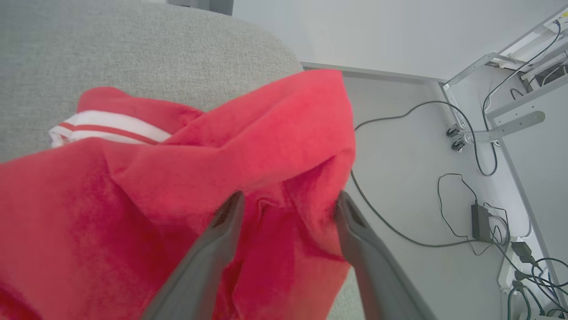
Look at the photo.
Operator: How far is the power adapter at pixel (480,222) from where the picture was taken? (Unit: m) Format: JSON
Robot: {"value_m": 0.926}
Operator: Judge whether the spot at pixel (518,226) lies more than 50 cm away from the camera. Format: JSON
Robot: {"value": true}
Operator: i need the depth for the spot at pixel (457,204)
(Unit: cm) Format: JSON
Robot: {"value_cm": 92.0}
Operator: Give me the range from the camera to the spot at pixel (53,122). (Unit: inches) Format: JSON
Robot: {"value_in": 6.3}
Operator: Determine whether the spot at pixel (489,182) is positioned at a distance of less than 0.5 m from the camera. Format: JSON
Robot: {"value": false}
